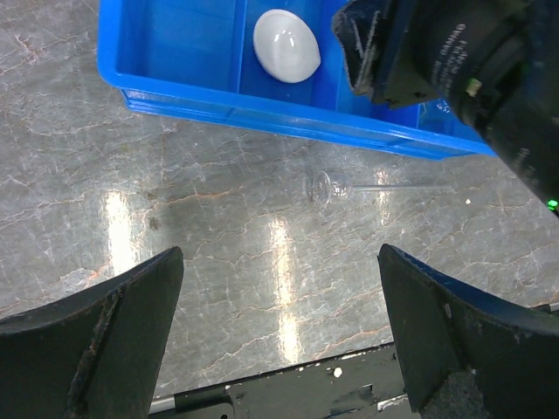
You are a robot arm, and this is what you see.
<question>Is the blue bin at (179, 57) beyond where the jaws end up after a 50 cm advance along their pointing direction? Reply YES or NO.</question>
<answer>NO</answer>
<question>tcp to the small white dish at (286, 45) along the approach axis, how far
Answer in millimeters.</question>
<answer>~223 mm</answer>
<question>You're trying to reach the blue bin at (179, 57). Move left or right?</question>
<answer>Left</answer>
